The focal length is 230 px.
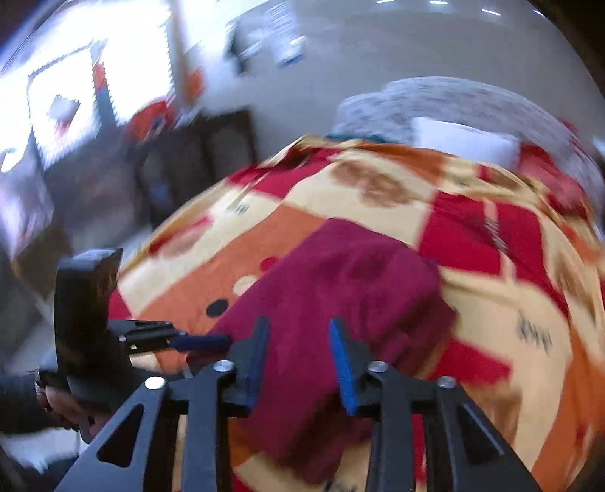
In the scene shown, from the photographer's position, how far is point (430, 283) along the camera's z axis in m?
0.192

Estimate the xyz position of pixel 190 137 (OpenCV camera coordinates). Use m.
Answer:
(-0.750, -0.863, 1.332)

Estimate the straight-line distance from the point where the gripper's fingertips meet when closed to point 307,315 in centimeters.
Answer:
7.4

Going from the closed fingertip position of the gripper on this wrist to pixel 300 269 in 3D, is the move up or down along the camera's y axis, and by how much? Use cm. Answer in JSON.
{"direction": "up", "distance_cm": 2.8}

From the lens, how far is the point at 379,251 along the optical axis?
0.779 feet

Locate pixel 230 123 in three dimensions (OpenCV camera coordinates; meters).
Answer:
(-0.521, -1.058, 1.521)

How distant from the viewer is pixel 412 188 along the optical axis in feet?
1.306

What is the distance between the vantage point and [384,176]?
419mm

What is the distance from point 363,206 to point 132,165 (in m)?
2.092

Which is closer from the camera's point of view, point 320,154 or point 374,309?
point 374,309

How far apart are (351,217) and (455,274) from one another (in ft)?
0.577

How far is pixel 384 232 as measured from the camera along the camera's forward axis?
30.7 centimetres

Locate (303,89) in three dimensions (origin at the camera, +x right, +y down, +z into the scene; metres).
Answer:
(0.031, -1.105, 1.207)

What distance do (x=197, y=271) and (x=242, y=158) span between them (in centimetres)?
177.4

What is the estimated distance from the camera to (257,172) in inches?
22.56

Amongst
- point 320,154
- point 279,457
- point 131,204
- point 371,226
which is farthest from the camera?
point 131,204

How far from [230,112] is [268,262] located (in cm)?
166.6

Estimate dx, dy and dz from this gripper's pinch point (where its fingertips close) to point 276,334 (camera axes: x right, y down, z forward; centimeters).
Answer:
(-2.0, 2.7, 6.6)

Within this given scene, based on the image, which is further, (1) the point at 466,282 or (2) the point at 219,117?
(2) the point at 219,117

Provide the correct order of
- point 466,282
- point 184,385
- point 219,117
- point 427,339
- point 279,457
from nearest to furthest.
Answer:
point 184,385
point 279,457
point 427,339
point 466,282
point 219,117

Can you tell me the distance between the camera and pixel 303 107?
4.244 feet

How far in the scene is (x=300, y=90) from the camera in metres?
1.219

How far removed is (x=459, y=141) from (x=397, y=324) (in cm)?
77.7

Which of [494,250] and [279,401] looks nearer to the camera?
[279,401]

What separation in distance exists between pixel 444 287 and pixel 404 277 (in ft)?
0.238

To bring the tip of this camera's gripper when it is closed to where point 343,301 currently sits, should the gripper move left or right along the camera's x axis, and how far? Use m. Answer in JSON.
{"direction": "right", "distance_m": 0.040}

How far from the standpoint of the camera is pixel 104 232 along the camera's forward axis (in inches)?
66.46
